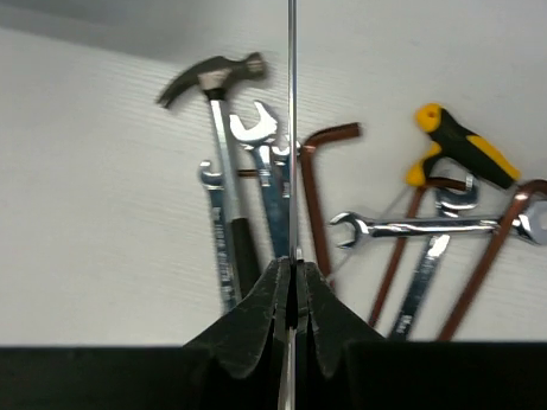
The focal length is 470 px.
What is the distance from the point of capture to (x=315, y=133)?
324 millimetres

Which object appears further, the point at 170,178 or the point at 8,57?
the point at 8,57

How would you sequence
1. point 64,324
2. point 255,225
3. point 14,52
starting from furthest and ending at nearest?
point 14,52, point 64,324, point 255,225

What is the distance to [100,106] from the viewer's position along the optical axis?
1.190ft

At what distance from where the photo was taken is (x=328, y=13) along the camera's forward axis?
1.100ft

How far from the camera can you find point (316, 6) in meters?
0.337

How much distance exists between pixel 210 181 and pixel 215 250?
5.0 cm

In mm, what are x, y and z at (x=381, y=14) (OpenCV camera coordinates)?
(77, -135, 328)

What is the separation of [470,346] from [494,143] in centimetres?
30.9

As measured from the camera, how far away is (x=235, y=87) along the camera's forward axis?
0.343m

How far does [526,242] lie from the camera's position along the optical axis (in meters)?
0.298

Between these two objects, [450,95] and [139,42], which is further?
[139,42]

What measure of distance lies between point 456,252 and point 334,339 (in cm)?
24.9

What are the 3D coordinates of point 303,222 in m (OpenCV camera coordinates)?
(0.021, 0.012, 0.326)

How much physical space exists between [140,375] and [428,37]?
1.095 ft

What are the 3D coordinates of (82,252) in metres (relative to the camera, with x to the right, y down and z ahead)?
(-0.143, 0.036, 0.356)

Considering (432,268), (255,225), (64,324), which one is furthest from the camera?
(64,324)

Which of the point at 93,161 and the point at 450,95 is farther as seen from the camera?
the point at 93,161

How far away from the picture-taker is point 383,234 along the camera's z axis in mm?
310

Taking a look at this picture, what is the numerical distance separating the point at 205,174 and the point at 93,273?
113 millimetres

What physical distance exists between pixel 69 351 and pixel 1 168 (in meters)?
0.396

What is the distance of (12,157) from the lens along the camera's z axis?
37.3 cm

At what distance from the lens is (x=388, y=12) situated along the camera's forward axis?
32.7 centimetres
